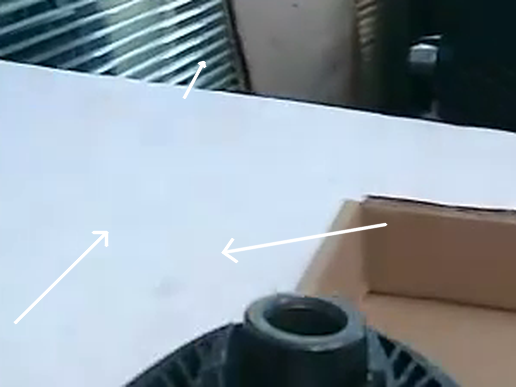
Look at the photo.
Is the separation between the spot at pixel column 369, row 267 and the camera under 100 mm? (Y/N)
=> N
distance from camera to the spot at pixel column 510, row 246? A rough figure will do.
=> 268 mm
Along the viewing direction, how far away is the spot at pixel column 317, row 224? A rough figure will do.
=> 335 mm
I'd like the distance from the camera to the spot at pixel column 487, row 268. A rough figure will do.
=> 274 mm
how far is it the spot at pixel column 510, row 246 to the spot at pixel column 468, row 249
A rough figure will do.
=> 15 mm
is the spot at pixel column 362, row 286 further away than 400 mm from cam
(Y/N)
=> N
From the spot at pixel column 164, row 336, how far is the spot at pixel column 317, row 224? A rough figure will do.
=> 91 mm
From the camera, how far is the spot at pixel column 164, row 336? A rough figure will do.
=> 277 mm
